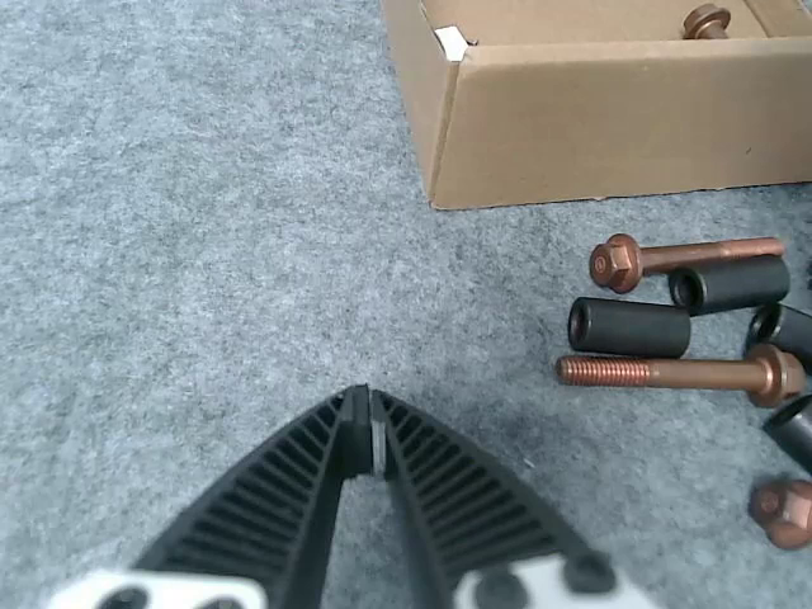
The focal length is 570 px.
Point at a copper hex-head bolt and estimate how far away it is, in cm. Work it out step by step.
Location: (782, 501)
Edges: (780, 480), (780, 547)
Span in the image = 547 − 480 = 67 px
Actual span ≈ 1.9 cm
Distance = focal length × actual span ÷ span in the image = 570 × 1.9 ÷ 67 = 16.2 cm
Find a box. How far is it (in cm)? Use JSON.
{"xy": [539, 100], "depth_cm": 17.2}
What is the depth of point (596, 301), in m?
0.186
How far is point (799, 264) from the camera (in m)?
0.219
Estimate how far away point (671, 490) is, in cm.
17.6
